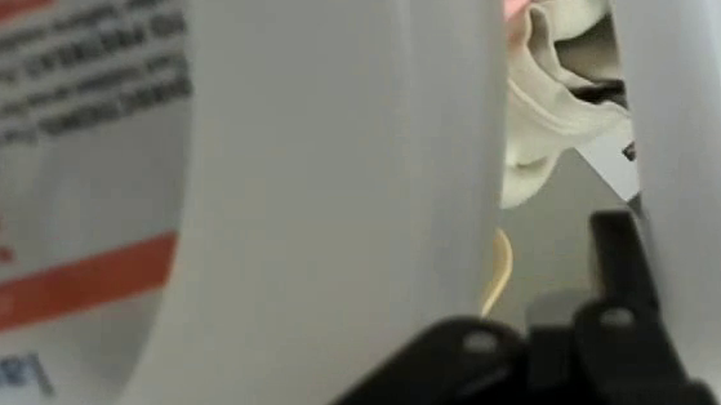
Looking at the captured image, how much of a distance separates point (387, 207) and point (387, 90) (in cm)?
1.9

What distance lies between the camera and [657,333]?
0.12 metres

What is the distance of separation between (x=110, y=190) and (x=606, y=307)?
86mm

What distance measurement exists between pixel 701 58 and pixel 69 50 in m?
0.10

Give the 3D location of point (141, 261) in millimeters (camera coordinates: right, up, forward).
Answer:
(-36, -10, 169)

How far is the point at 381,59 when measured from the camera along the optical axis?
15.4cm

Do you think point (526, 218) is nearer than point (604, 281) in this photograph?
No

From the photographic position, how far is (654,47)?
0.491 ft

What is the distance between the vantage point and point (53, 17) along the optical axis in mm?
162

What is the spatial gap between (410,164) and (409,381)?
0.167 feet

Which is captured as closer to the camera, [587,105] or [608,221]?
[608,221]

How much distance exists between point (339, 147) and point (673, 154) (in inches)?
2.17

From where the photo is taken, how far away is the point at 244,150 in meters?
0.16

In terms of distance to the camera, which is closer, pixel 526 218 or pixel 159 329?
pixel 159 329

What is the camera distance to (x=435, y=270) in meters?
0.16

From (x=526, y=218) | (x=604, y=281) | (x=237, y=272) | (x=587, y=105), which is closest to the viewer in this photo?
(x=604, y=281)

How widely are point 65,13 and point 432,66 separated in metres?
0.06

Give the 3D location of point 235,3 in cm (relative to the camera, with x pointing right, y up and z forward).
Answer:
(-2.0, 3.2, 15.7)

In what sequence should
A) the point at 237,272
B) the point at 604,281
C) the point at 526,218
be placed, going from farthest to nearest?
the point at 526,218 > the point at 237,272 > the point at 604,281

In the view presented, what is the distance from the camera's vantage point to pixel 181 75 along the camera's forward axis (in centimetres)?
16.1

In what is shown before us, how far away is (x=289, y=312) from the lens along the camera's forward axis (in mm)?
164

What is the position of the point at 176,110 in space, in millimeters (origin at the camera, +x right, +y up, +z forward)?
(-30, 15, 163)

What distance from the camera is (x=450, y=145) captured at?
0.515ft
